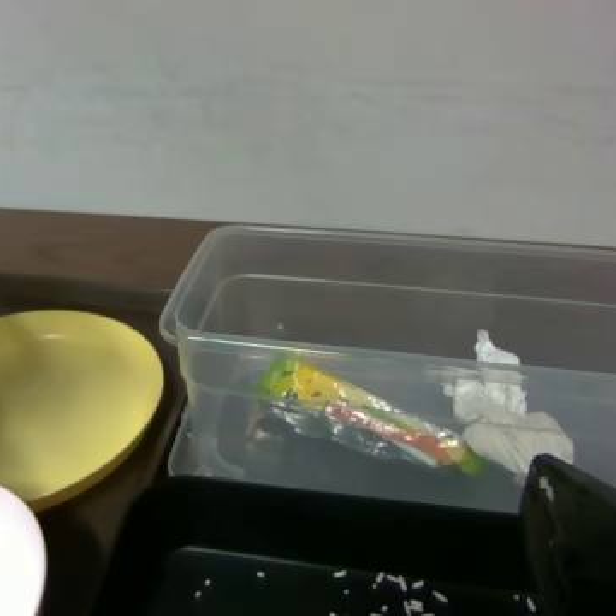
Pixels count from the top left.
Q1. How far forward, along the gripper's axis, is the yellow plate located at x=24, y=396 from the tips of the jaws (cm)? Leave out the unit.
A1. 23.5

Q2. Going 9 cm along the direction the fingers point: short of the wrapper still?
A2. Yes.

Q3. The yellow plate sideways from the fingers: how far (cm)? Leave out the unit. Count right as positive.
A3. -14.2

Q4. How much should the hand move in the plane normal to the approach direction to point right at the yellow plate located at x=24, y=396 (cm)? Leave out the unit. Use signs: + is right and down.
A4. -14.2, 13.5

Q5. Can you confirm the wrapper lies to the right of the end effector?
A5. Yes.

